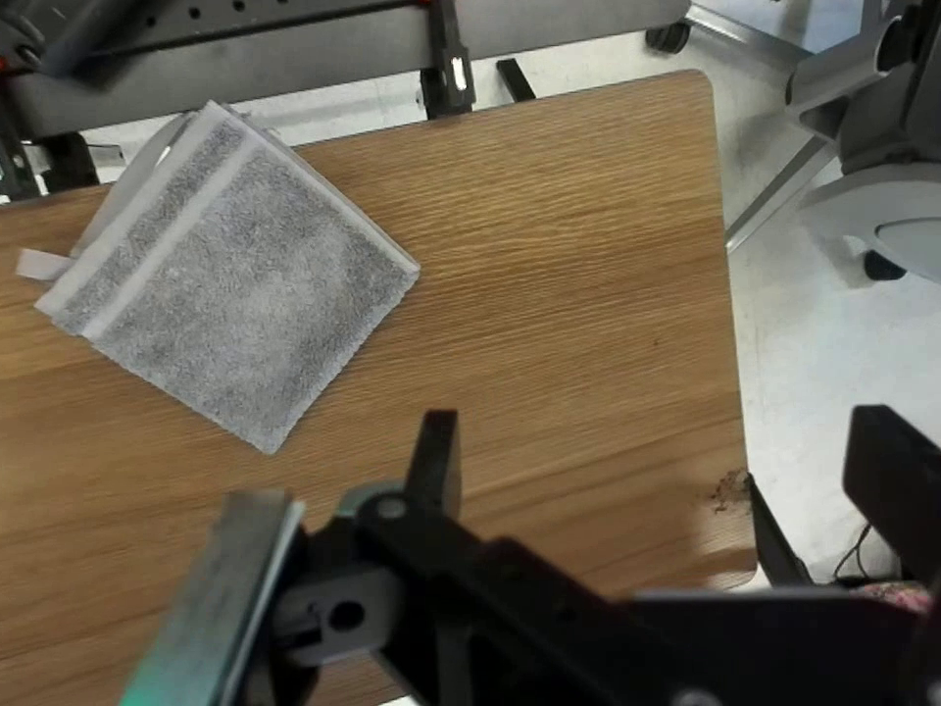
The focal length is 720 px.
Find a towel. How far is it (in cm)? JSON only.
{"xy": [232, 285], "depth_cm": 45.4}
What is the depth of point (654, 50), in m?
1.291
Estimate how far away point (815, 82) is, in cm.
89.0
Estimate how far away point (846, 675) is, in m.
0.082
